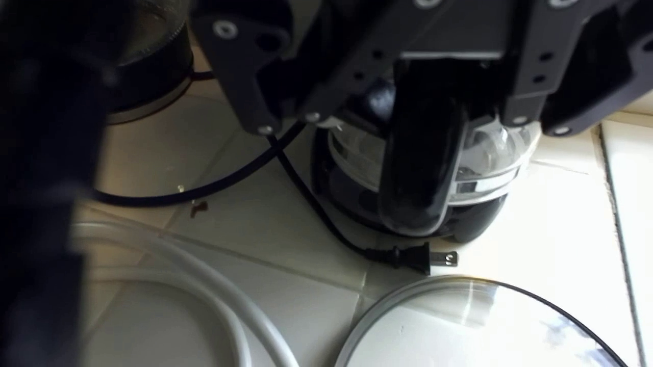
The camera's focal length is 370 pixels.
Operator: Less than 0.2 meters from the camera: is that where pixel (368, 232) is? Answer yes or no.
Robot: no
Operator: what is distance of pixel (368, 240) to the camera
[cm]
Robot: 33.3 centimeters
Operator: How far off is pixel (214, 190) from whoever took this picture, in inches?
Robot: 14.5 inches
